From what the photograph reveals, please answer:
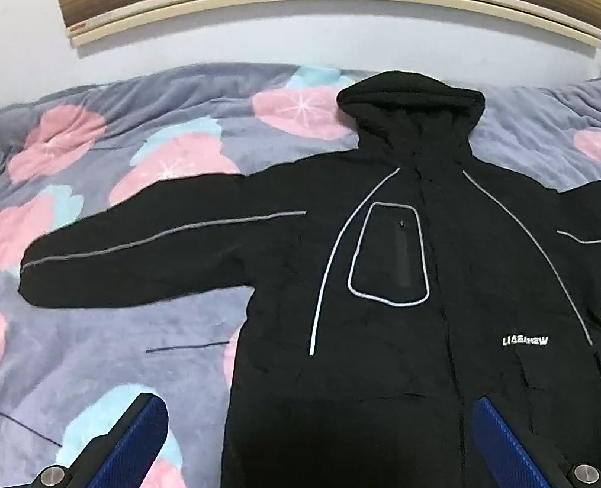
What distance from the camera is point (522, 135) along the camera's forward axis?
27.32 inches

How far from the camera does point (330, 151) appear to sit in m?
0.661

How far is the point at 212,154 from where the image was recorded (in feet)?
2.162

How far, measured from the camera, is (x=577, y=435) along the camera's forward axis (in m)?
0.292

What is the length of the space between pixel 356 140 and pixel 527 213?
1.130 feet

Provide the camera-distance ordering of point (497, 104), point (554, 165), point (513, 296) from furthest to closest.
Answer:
point (497, 104), point (554, 165), point (513, 296)

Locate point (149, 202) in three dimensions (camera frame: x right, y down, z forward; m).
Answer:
(-0.240, -0.071, 0.551)

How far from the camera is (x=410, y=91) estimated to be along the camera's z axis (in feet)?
2.204

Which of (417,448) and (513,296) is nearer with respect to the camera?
(417,448)

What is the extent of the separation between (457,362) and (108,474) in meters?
0.393

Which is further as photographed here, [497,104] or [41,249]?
[497,104]

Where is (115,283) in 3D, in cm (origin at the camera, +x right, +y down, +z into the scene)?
(-26.5, 5.0, 47.6)

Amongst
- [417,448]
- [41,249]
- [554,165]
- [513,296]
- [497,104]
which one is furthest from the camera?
[497,104]

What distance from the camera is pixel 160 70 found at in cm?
80.0

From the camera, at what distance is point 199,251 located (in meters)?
0.490

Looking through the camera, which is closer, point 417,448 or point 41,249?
point 417,448

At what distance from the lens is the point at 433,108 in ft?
2.194

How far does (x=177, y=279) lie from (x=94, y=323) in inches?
5.45

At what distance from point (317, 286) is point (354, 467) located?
225 millimetres

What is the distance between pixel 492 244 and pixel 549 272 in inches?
3.98

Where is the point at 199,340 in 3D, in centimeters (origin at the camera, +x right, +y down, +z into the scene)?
(-12.5, 11.6, 42.9)

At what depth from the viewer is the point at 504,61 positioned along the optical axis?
78.5 cm

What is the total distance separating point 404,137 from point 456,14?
41.9 cm
